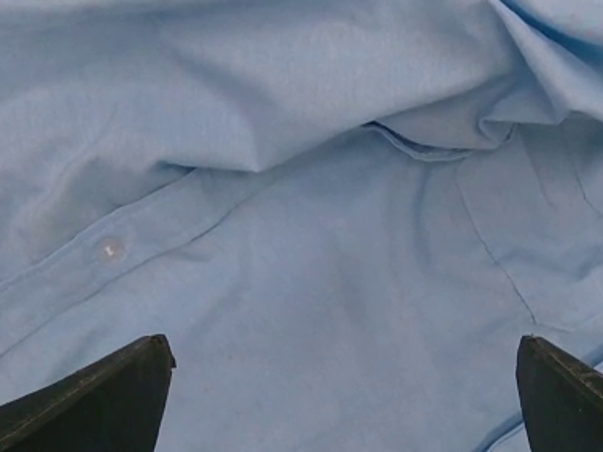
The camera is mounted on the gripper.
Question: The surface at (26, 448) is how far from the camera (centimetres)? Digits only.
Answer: 9.1

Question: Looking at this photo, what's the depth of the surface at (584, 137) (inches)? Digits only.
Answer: 12.4

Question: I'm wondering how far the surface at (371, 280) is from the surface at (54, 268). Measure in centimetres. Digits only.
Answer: 14.4

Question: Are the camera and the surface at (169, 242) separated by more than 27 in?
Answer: No.

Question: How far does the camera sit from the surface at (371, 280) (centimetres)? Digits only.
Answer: 30.3

